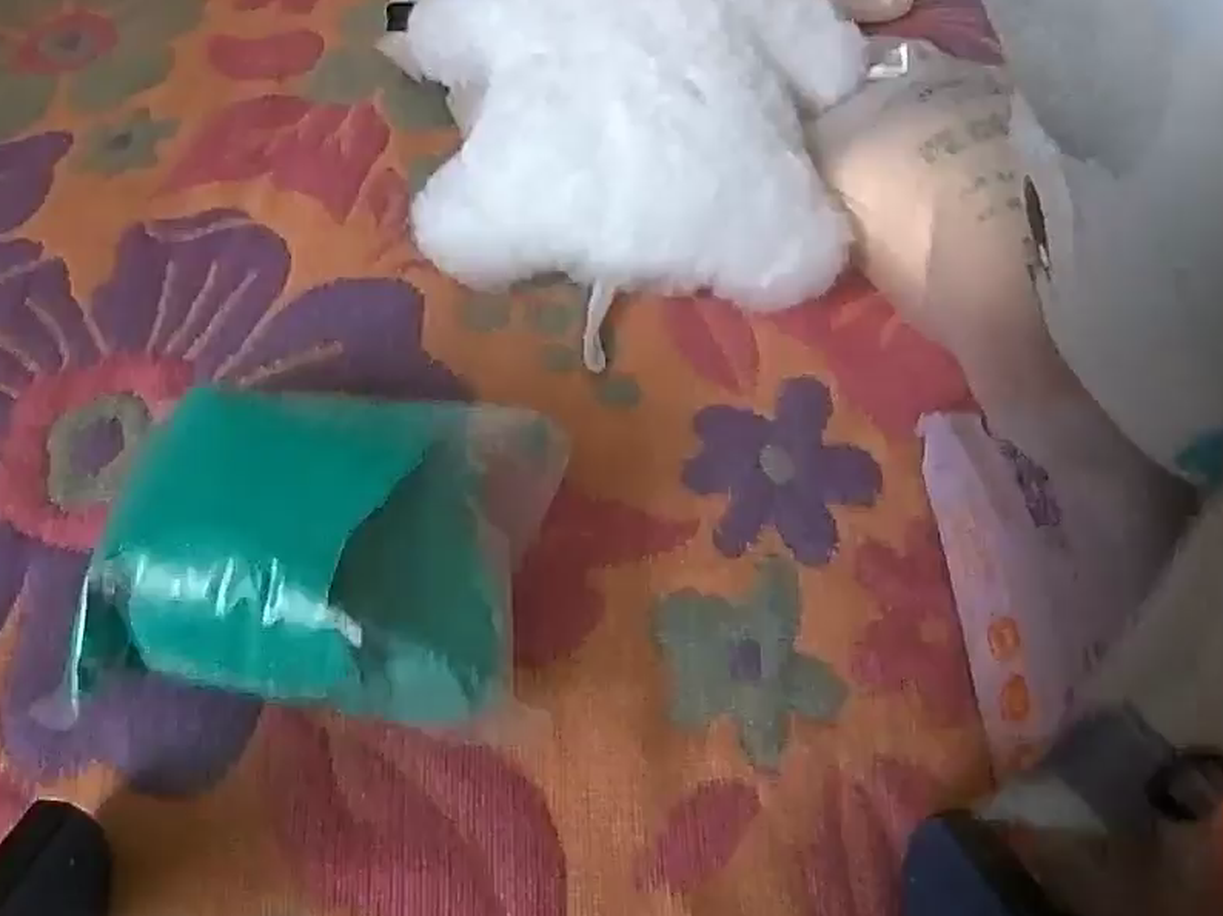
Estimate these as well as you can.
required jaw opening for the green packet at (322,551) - 4.8 centimetres.
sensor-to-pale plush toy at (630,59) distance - 14.0 centimetres.
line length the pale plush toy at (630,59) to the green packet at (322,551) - 9.8 centimetres.
